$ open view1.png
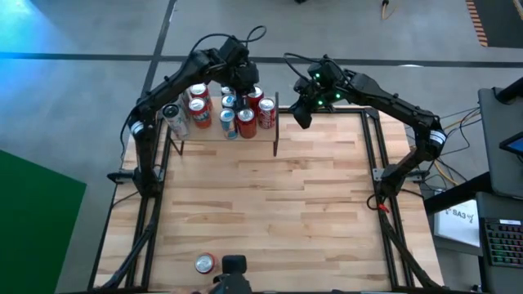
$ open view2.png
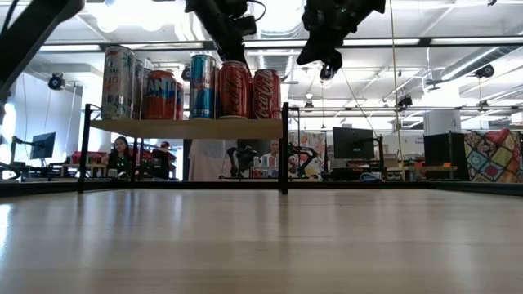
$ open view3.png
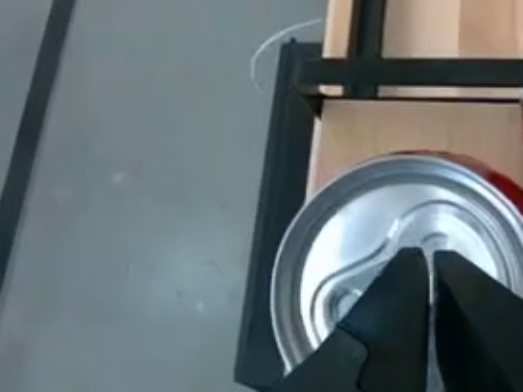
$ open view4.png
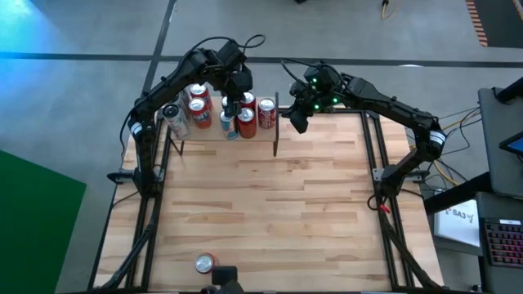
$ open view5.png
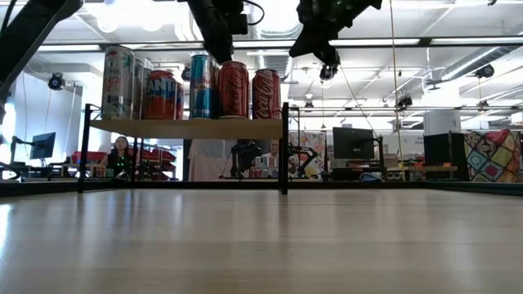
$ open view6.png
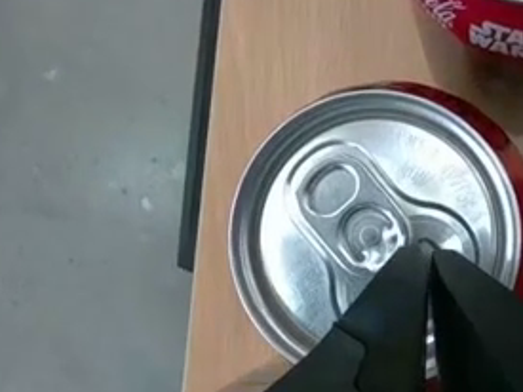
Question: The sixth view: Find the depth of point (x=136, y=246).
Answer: 1.36 m.

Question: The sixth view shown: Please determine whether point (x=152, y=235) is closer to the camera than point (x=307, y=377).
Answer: No.

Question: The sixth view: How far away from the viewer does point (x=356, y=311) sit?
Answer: 0.08 m.

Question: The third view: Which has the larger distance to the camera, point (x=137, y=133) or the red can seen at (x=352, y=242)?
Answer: Point (x=137, y=133).

